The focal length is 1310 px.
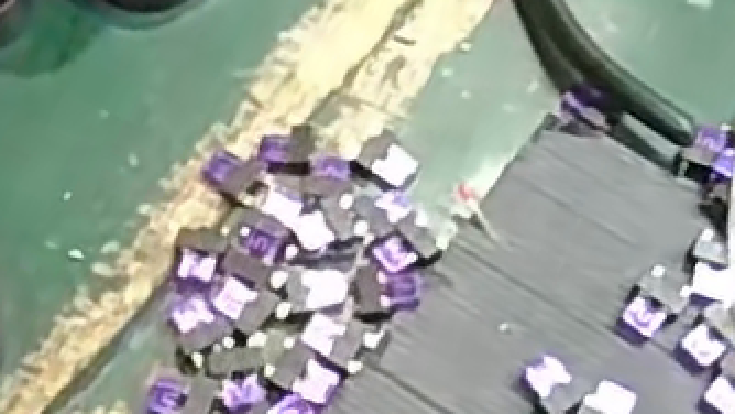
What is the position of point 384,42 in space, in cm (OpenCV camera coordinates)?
(0.6, -5.7, 45.8)

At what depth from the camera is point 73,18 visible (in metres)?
0.461

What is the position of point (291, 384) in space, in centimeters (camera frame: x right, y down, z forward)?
(-2.2, 5.2, 38.5)

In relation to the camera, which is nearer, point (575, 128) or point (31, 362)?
point (31, 362)

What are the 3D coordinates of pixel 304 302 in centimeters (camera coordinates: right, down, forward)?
(-1.9, 2.9, 39.8)

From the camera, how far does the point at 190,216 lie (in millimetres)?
415

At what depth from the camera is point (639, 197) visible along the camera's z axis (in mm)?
421

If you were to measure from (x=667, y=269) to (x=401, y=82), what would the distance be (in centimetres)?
11.1

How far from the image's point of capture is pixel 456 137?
436mm

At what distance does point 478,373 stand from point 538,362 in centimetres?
1.8

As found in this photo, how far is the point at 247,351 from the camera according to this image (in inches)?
15.29

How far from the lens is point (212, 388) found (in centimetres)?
38.2

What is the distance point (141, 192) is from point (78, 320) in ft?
0.160

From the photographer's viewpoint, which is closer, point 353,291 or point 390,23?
point 353,291

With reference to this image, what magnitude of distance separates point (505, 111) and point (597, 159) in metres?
0.036

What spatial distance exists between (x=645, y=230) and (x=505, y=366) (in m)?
0.066

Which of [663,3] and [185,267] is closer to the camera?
[185,267]

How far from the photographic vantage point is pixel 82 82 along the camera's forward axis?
44.6cm

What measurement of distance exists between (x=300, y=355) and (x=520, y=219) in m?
0.084

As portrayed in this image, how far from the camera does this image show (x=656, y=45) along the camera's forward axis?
0.460 metres

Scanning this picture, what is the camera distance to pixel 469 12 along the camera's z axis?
466mm
